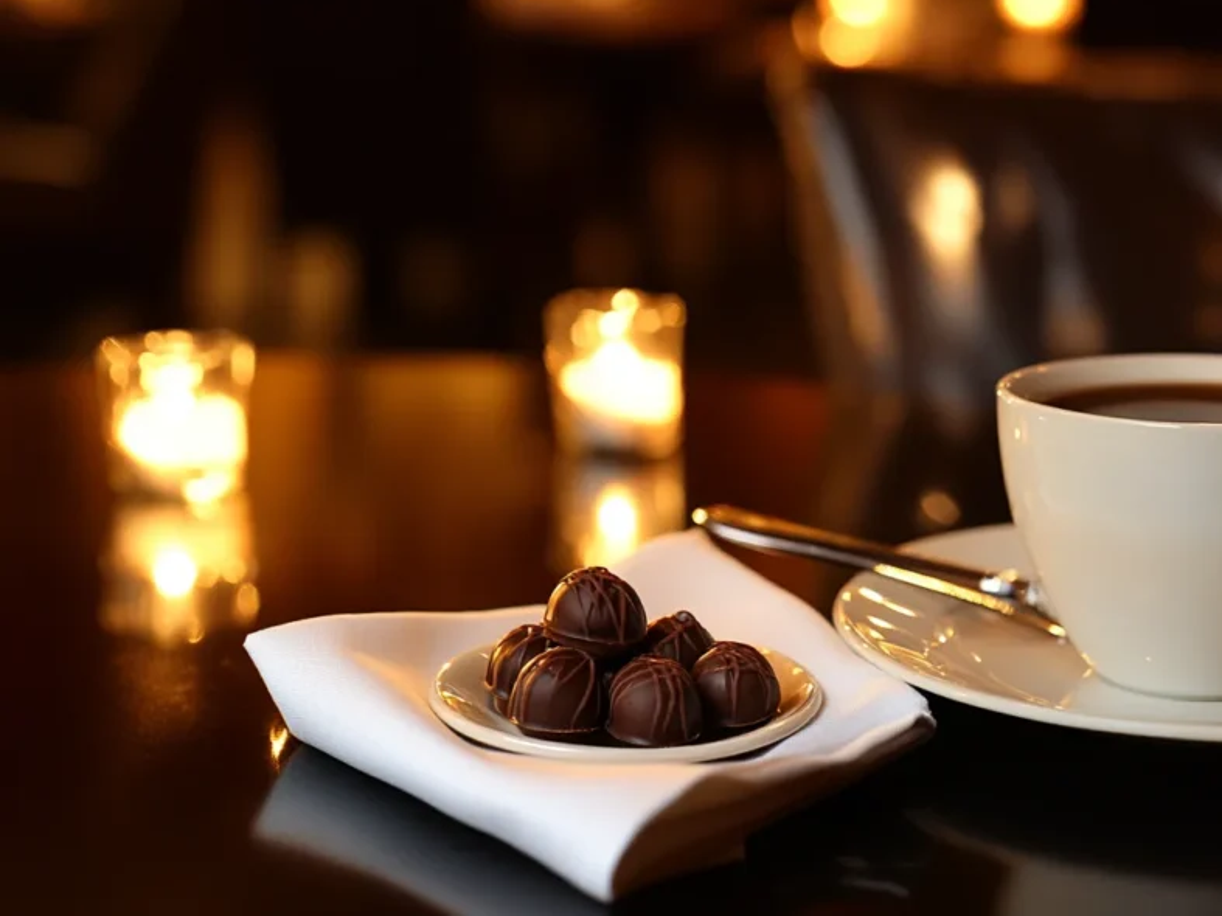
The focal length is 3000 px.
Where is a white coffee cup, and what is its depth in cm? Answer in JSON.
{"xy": [1216, 517], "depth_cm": 72.0}
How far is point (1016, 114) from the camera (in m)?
1.337
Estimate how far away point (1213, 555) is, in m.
0.725
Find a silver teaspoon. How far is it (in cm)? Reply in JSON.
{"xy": [881, 562], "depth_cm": 81.2}
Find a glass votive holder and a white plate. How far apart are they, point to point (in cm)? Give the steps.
Glass votive holder: at (177, 412), depth: about 97.0 cm
White plate: at (502, 733), depth: about 67.6 cm
Offset in the image plane: about 15.1 cm
Depth offset = 97.0 - 67.6 = 29.4 cm
Straight-line distance = sqrt(offset in the image plane^2 + depth offset^2) = sqrt(15.1^2 + 29.4^2) = 33.1 cm
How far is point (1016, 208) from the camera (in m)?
1.325
